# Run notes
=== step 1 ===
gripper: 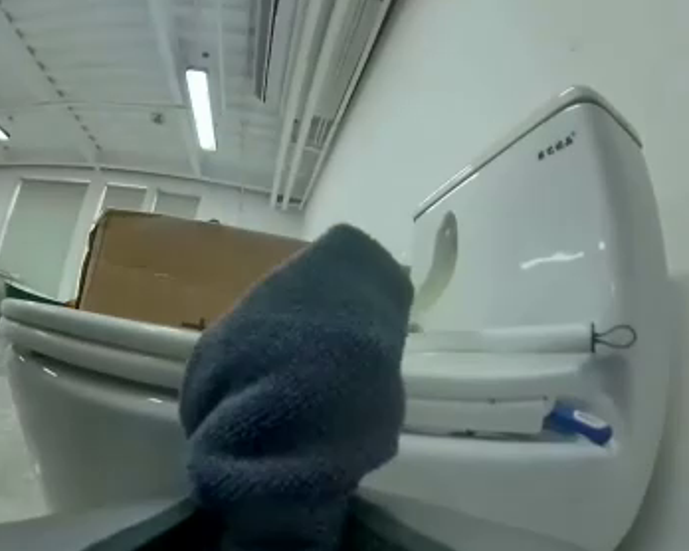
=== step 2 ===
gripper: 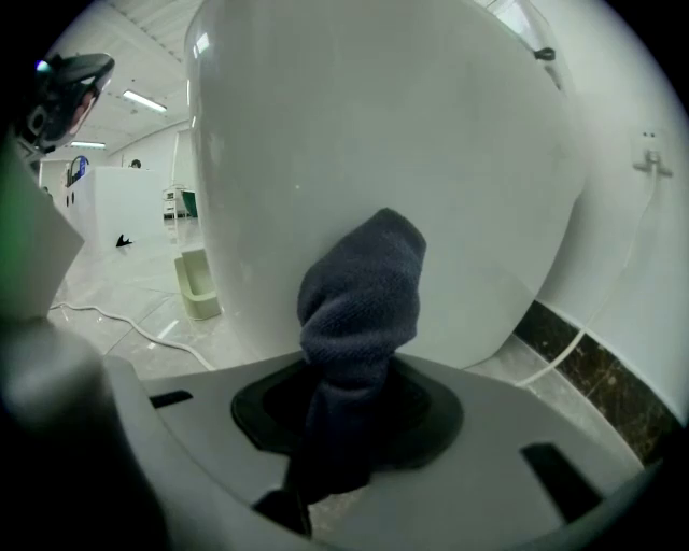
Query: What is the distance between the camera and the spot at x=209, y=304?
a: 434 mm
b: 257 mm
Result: b: 257 mm
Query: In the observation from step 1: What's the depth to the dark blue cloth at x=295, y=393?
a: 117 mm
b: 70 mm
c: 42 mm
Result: b: 70 mm
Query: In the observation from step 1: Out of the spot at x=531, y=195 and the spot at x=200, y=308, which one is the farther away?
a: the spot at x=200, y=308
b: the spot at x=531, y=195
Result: a: the spot at x=200, y=308
